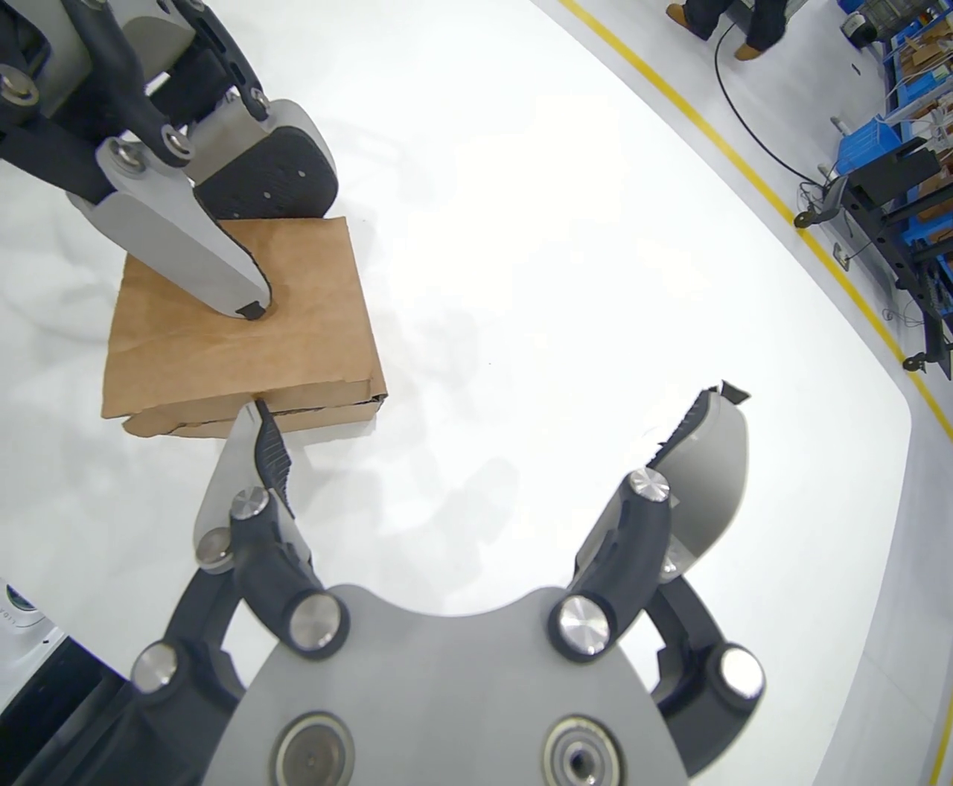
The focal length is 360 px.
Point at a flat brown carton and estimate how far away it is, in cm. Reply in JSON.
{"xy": [245, 350], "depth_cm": 12.1}
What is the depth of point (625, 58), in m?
1.421
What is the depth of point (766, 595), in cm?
28.5
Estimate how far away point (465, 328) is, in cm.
25.0
